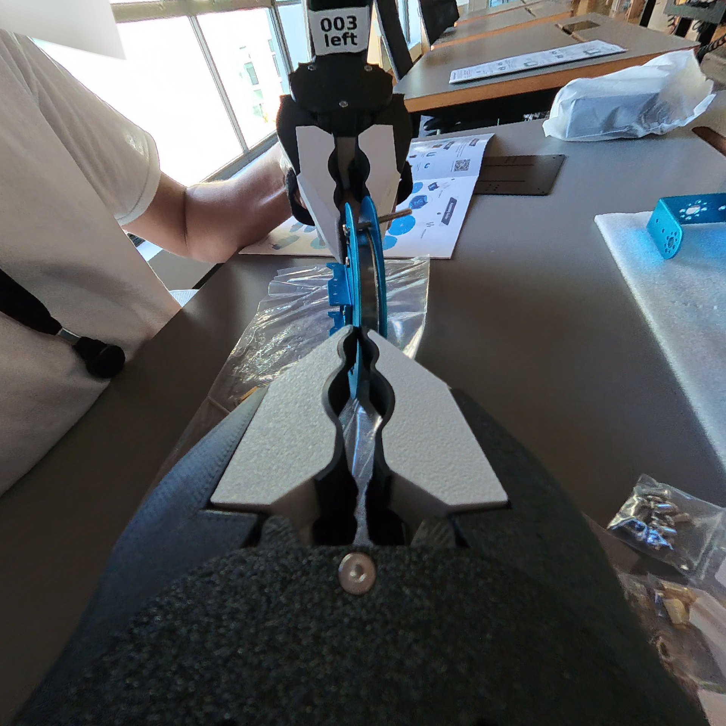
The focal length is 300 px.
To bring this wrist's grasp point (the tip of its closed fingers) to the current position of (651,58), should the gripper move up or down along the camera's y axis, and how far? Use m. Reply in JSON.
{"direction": "up", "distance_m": 0.705}

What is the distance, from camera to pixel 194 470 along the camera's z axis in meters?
0.071

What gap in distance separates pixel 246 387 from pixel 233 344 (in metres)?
0.064

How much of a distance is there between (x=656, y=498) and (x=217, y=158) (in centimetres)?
304.1

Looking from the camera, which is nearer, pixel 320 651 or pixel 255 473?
pixel 320 651

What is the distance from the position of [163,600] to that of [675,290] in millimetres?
330

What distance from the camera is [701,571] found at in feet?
0.398

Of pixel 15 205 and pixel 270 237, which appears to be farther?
pixel 270 237

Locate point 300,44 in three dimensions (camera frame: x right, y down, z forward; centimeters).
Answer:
(-65.4, -333.1, 318.1)

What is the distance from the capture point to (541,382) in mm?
201

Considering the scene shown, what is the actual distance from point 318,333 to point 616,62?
1.061 m

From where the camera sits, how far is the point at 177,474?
0.070 metres

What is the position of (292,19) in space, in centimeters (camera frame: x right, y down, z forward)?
(-70.6, -342.3, 303.1)

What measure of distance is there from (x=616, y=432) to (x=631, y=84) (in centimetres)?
51.4

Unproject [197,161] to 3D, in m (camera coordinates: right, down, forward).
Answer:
(-1.201, -1.462, 2.207)

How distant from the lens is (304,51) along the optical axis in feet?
10.668

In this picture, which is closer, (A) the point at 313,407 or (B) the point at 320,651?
(B) the point at 320,651

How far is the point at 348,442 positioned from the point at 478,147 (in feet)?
1.606

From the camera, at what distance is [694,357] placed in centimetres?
18.8

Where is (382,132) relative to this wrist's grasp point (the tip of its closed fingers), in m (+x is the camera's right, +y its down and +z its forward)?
(0.014, -0.143, 0.056)

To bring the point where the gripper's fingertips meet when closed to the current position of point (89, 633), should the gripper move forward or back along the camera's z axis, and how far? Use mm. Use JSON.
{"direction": "back", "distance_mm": 106}

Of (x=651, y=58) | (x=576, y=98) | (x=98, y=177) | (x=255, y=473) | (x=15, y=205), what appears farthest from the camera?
(x=651, y=58)

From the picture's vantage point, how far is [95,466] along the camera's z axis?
22.5cm

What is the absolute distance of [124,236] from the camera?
314 millimetres

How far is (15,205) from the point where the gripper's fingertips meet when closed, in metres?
0.293

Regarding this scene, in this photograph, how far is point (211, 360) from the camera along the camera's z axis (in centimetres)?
28.1

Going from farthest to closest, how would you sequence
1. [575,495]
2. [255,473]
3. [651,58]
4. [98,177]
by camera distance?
[651,58], [98,177], [575,495], [255,473]
